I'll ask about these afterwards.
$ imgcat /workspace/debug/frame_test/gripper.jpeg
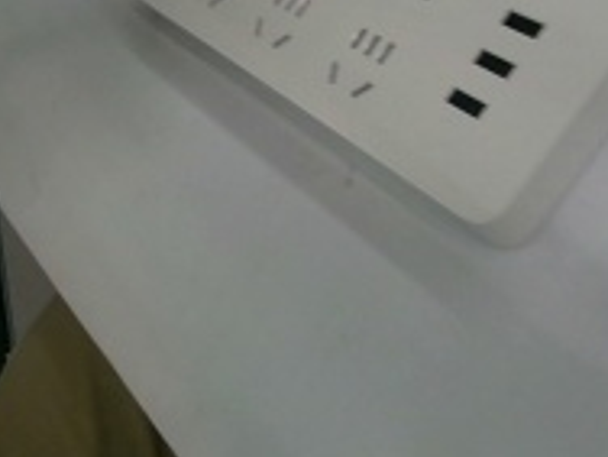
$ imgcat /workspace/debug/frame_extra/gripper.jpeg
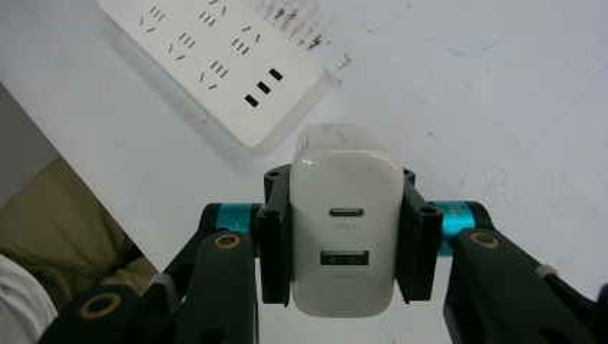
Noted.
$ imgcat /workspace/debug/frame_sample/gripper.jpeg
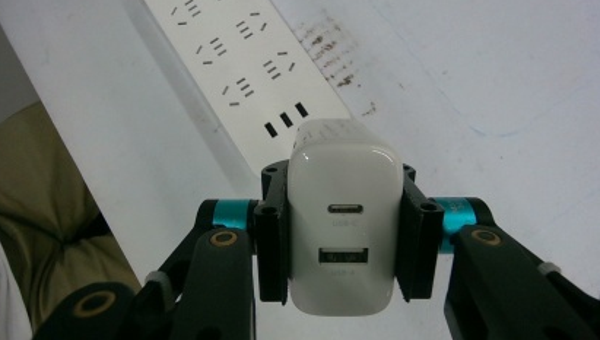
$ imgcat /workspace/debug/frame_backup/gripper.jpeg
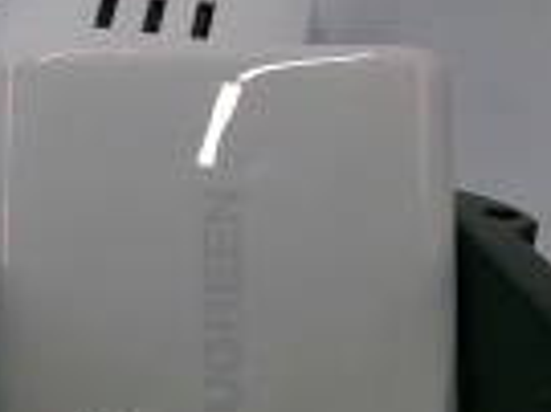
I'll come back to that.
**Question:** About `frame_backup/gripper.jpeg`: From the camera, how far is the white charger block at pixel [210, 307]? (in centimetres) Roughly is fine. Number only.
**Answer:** 8

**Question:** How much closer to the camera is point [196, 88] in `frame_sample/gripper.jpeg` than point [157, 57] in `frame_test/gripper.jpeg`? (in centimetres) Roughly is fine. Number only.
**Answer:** 5

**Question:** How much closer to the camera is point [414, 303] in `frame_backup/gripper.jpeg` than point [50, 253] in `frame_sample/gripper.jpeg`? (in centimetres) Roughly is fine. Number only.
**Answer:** 33

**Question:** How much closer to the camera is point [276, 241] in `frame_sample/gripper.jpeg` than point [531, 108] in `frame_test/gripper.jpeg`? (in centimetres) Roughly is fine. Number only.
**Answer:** 12

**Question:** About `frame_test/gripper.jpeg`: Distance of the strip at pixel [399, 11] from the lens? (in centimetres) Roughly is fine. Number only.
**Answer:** 23

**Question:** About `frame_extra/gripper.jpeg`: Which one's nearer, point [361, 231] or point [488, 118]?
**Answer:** point [361, 231]

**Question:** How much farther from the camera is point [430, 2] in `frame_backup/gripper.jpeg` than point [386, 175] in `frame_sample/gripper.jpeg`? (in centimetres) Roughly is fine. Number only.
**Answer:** 20

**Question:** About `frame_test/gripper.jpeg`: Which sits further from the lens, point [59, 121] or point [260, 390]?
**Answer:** point [59, 121]

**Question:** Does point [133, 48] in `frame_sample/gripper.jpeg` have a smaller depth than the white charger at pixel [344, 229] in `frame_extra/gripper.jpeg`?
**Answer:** nope

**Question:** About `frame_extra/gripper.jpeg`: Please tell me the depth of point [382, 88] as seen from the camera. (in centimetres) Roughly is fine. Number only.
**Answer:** 26

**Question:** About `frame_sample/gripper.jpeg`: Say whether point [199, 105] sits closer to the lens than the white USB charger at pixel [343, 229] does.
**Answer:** nope

